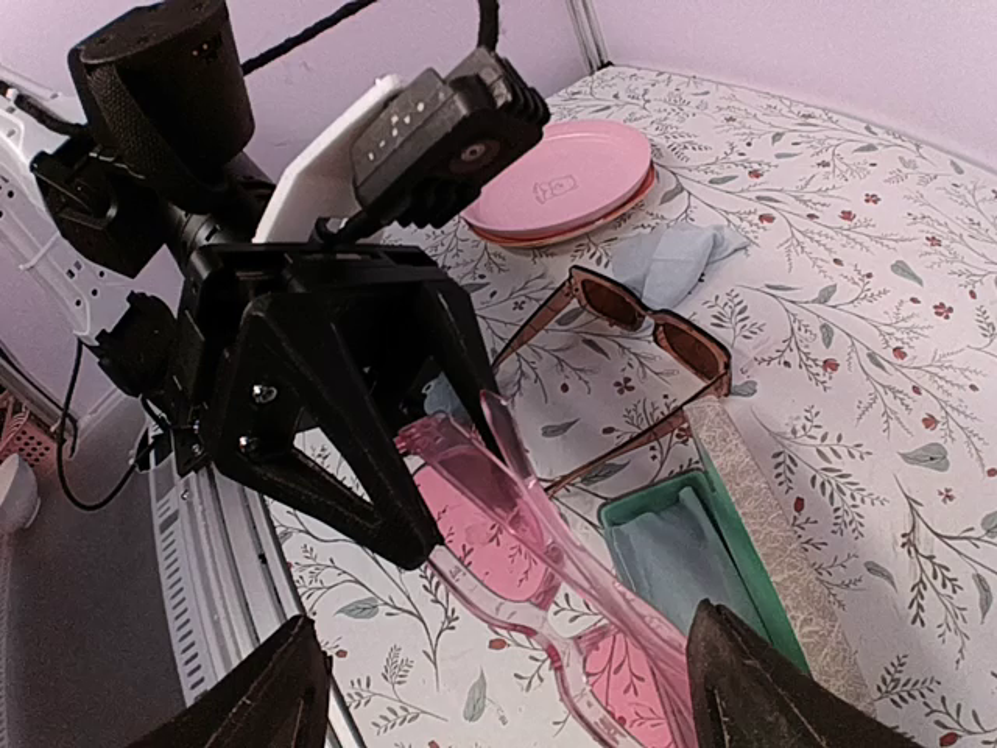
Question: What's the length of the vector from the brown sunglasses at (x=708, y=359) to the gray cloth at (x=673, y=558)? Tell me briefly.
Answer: That's roughly 12.3 cm.

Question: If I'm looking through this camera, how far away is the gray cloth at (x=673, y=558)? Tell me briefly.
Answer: It's 25.9 cm away.

